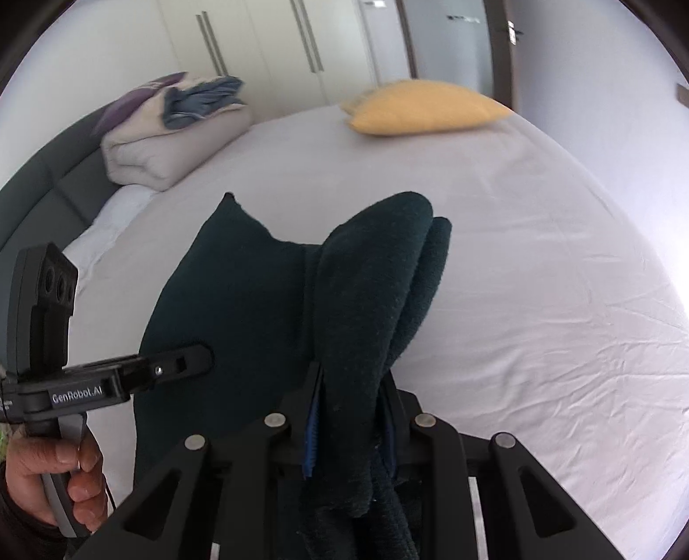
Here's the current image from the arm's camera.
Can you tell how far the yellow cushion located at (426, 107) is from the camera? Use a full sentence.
The yellow cushion located at (426, 107) appears at a camera distance of 57.9 centimeters.
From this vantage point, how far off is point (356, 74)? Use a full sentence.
The distance between the lens and point (356, 74) is 209.7 centimeters.
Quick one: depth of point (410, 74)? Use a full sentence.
The distance from the camera to point (410, 74) is 254.4 centimeters.
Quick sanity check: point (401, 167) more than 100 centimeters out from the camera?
no
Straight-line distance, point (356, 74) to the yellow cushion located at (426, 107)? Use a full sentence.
The distance of point (356, 74) from the yellow cushion located at (426, 107) is about 218.0 centimeters.
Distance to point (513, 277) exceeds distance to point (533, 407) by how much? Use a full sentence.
Compared with point (533, 407), point (513, 277) is farther from the lens by 11.4 centimeters.
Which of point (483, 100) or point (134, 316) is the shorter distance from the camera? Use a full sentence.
Between point (483, 100) and point (134, 316), the one that comes first in depth is point (134, 316).
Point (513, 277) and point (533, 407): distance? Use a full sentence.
The 3D distance between point (513, 277) and point (533, 407) comes to 17.0 centimeters.
